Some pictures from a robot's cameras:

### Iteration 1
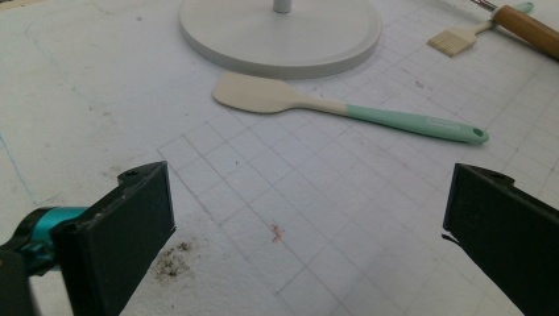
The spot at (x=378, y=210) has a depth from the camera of 7 inches.

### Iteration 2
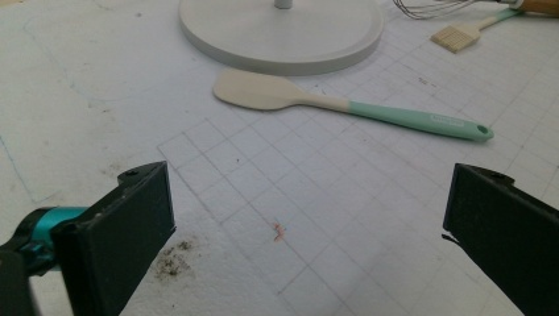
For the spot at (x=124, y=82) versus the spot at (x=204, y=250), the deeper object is the spot at (x=124, y=82).
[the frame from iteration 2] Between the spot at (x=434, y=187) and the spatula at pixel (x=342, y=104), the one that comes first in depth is the spot at (x=434, y=187).
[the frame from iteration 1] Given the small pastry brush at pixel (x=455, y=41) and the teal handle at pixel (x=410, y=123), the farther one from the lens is the small pastry brush.
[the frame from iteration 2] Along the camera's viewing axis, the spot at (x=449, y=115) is 9 inches out.
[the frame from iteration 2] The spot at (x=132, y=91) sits 9 inches from the camera.
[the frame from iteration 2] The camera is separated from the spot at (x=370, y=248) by 6 inches.
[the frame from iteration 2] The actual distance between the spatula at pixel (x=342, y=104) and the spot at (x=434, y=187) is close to 3 inches.
